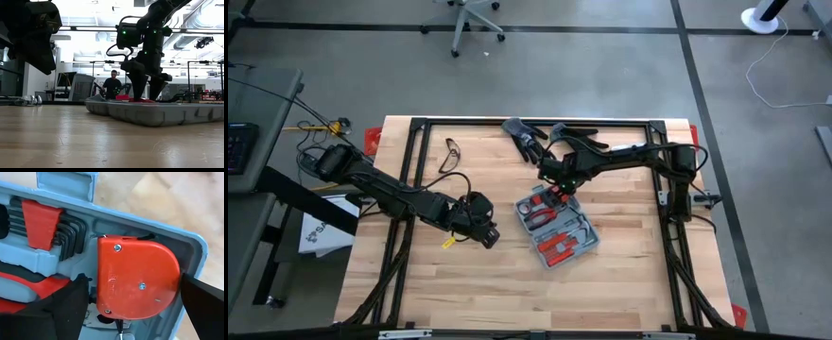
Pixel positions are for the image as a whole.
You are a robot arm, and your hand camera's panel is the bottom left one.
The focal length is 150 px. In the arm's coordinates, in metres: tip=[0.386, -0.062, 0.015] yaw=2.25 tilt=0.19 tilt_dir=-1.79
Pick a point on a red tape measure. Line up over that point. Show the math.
Red tape measure: pixel (136, 279)
Where the gripper would land: (137, 282)
Offset right in the picture ≈ 0.000 m
Offset up in the picture ≈ 0.006 m
Picture right, in the arm's axes = (cos(yaw), sin(yaw)) = (cos(2.25), sin(2.25)) = (-0.628, 0.778)
Picture up, in the arm's axes = (-sin(yaw), cos(yaw)) = (-0.778, -0.628)
Move = offset right × picture right + offset up × picture up = 0.000 × (-0.628, 0.778) + 0.006 × (-0.778, -0.628) = (-0.005, -0.004) m
New position = tip + move = (0.386, -0.062) + (-0.005, -0.004) = (0.381, -0.066) m
Length of the move = √((-0.005)² + (-0.004)²) = 0.006 m
Lined up before the move (within 0.02 m)? 0.006 < 0.02, so yes
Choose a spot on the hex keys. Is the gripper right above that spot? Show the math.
Hex keys: pixel (62, 230)
Where the gripper would land: (137, 282)
Offset right in the picture ≈ -0.054 m
Offset up in the picture ≈ 0.036 m
Picture right, in the arm's axes = (cos(yaw), sin(yaw)) = (cos(2.25), sin(2.25)) = (-0.628, 0.778)
Picture up, in the arm's axes = (-sin(yaw), cos(yaw)) = (-0.778, -0.628)
Move = offset right × picture right + offset up × picture up = -0.054 × (-0.628, 0.778) + 0.036 × (-0.778, -0.628) = (0.006, -0.065) m
New position = tip + move = (0.386, -0.062) + (0.006, -0.065) = (0.392, -0.127) m
Length of the move = √(0.006² + (-0.065)²) = 0.065 m
Lined up (within 0.02 m)? 0.065 ≥ 0.02, so no
